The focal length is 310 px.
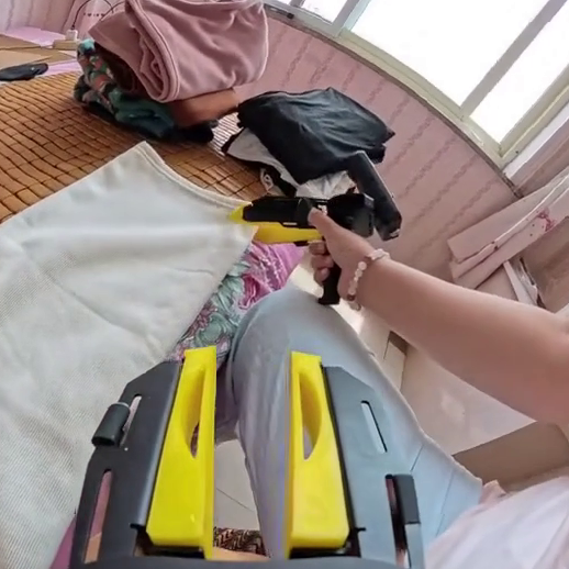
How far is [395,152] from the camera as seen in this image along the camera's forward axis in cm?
160.9

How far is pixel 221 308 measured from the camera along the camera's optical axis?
1.499ft

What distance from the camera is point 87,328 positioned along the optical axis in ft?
0.960

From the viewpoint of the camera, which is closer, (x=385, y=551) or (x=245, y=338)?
(x=385, y=551)

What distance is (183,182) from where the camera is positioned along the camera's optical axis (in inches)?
21.33

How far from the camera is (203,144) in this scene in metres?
0.760

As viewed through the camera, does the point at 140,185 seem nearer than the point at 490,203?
Yes

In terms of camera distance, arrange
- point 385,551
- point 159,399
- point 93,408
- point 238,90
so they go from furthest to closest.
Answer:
point 238,90 → point 93,408 → point 159,399 → point 385,551

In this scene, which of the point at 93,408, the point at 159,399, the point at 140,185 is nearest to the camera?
the point at 159,399

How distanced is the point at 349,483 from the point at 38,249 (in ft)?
1.377

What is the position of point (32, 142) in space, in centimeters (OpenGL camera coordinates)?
(-51.1, 33.3, -49.2)

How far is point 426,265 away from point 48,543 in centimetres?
208.3

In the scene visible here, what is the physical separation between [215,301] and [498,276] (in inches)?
62.81

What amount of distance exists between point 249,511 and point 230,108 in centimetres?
113.0

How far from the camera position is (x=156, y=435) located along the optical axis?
72 mm

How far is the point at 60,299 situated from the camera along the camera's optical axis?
299 millimetres

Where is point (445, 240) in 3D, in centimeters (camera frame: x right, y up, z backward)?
(96.2, 29.6, -175.1)

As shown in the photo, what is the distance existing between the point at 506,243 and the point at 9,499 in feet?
6.361

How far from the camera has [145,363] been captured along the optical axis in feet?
0.974

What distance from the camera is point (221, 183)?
670 millimetres

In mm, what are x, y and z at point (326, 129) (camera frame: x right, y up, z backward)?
(111, 395, -747)

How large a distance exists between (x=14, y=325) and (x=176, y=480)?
322 mm

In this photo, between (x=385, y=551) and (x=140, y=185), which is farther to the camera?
(x=140, y=185)
